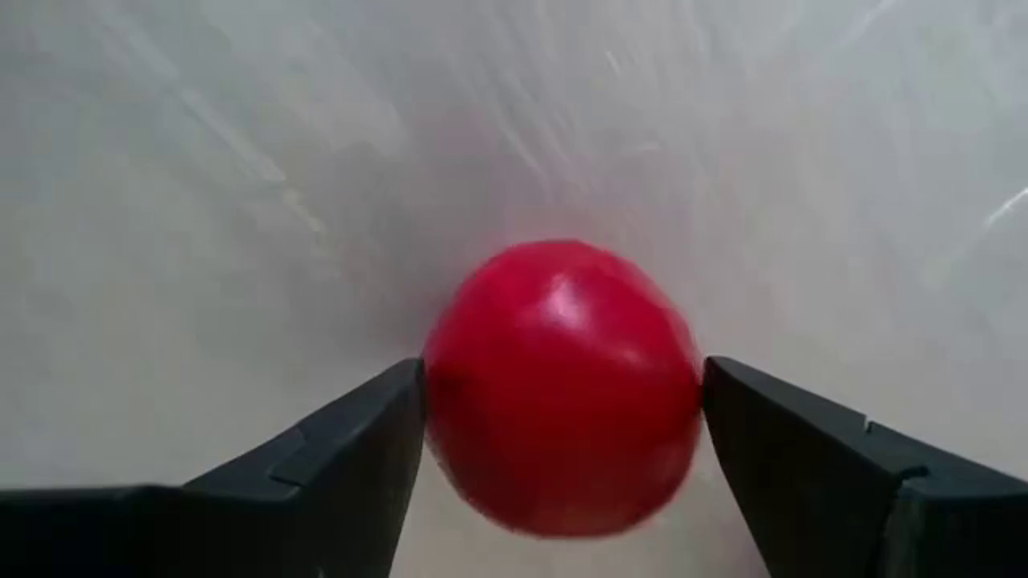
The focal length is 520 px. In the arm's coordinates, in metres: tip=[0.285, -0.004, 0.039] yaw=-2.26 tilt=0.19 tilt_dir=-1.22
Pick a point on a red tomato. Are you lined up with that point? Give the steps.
Red tomato: pixel (562, 360)
Going straight down, the gripper lands at: (572, 379)
Gap right in the picture ~ -0.003 m
Gap up in the picture ~ 0.005 m
Picture right, in the arm's axes = (cos(yaw), sin(yaw)) = (cos(-2.26), sin(-2.26)) = (-0.636, -0.772)
Picture up, in the arm's axes = (-sin(yaw), cos(yaw)) = (0.772, -0.636)
Move = gap right * picture right + gap up * picture up = -0.003 * (-0.636, -0.772) + 0.005 * (0.772, -0.636) = (0.006, -0.001) m
New position = tip + move = (0.285, -0.004) + (0.006, -0.001) = (0.291, -0.005) m
Distance to move = sqrt(0.006**2 + (-0.001)**2) = 0.006 m
Lined up (within 0.02 m)? 0.006 < 0.02, so yes
